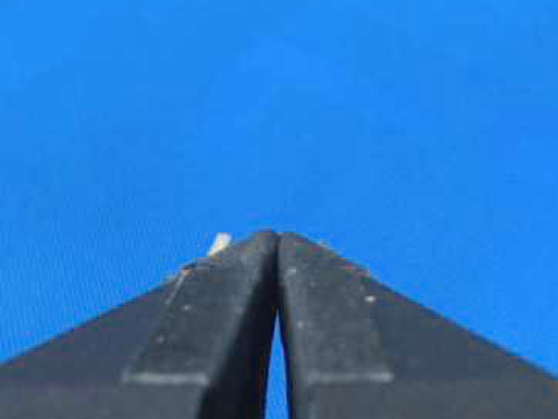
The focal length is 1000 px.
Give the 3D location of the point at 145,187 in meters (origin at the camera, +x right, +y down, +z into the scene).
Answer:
(-0.039, -0.006, 0.290)

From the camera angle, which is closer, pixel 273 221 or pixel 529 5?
pixel 273 221

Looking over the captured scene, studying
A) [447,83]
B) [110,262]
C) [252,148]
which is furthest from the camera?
[447,83]

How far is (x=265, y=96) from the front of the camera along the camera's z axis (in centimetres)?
32.3

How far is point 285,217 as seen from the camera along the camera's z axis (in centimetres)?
29.3

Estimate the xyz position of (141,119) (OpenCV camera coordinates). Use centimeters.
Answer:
(-4.2, -2.7, 30.7)

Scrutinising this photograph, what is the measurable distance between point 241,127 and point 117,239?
5.9 cm

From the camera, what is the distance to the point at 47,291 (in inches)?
10.30

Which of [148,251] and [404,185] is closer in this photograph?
[148,251]

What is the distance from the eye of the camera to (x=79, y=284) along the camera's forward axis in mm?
265

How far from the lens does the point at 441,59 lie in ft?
1.146

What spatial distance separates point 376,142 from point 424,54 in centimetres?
4.7

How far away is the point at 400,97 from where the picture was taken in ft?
1.098

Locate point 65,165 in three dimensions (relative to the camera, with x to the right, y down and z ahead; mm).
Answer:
(-61, -13, 290)

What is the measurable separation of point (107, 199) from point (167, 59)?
0.062 meters

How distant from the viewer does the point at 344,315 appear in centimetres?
10.5

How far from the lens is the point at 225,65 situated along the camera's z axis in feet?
1.078

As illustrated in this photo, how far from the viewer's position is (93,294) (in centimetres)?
26.4

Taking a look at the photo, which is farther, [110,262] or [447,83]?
[447,83]

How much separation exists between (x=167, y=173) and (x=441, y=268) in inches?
3.35

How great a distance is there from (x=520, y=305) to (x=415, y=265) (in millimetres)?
32

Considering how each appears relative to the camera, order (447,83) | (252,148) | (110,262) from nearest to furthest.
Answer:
(110,262) < (252,148) < (447,83)

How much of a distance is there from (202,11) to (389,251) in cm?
11.1
